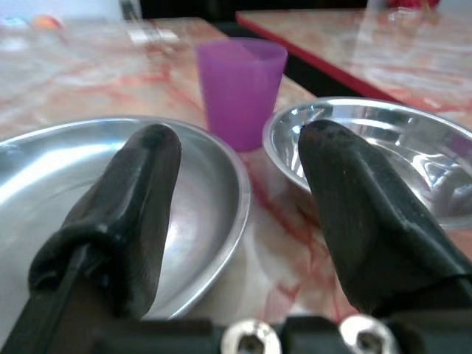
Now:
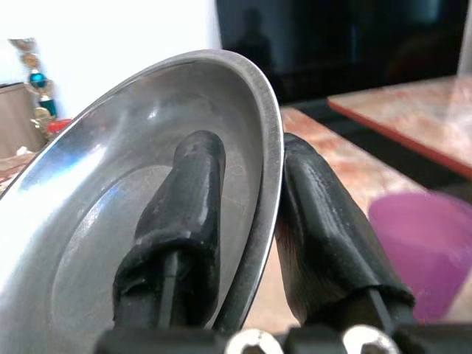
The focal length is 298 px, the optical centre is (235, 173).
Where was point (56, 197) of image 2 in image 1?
out of view
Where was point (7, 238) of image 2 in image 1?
out of view
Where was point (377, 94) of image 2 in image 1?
[282, 16]
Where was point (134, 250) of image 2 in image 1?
on the gripper
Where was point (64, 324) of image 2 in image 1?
out of view
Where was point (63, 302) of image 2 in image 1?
out of view
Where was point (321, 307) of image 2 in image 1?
on the gripper
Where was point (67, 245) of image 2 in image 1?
out of view
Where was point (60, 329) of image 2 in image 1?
out of view
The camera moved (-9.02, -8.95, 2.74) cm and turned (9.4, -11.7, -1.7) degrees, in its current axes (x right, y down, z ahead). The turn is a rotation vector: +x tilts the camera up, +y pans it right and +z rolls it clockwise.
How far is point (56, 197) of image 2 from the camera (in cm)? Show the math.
Match in image 1: out of view, so can't triangulate
Depth ≈ 18.9 cm
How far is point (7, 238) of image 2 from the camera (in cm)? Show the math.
Match in image 1: out of view, so can't triangulate
Depth ≈ 17.2 cm
